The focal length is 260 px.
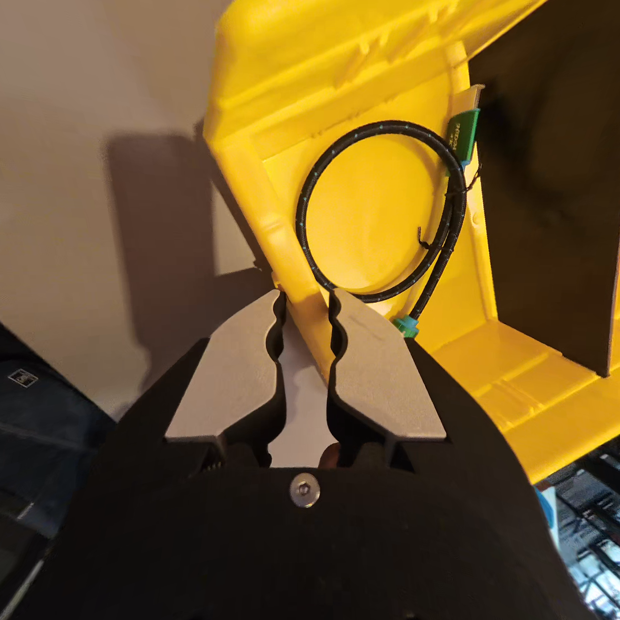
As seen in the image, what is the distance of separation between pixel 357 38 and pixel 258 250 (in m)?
0.11

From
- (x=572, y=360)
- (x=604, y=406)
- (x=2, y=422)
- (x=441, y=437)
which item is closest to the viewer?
(x=441, y=437)

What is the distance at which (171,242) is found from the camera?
15.0 centimetres

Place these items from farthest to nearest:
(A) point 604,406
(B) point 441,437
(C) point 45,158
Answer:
(A) point 604,406
(C) point 45,158
(B) point 441,437

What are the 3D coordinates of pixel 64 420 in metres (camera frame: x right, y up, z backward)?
(-0.627, -0.282, -0.664)

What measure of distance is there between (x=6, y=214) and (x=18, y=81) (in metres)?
0.06

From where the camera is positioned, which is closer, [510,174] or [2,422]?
[510,174]

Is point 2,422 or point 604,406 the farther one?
point 2,422

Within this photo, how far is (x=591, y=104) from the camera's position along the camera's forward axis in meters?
0.12

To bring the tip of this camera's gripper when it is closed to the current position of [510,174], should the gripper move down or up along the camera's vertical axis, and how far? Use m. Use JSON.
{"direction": "up", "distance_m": 0.075}

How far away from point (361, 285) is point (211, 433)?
0.475 ft

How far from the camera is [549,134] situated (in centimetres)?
13.5

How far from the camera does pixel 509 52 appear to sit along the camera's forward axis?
13.3 cm

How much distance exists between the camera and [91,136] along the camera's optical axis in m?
0.13

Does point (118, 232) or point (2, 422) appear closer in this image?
point (118, 232)

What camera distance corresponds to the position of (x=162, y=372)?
0.18m

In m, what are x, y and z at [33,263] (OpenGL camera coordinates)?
(-0.147, 0.025, -0.138)

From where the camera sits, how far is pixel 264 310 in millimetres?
110

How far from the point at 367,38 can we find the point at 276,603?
132 millimetres

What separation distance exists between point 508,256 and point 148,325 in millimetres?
248

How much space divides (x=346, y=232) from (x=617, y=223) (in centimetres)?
13.3

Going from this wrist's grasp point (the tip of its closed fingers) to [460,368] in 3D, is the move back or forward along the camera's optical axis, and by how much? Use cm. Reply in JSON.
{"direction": "forward", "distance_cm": 5.7}

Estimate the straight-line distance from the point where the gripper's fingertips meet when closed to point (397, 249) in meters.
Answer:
0.08

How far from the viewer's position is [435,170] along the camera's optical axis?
0.562 feet

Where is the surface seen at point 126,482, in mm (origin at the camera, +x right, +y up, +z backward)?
(-39, -36, -55)

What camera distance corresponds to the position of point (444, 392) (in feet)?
0.24

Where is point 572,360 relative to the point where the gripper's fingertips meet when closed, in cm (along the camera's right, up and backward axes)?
(17.8, -4.3, -3.1)
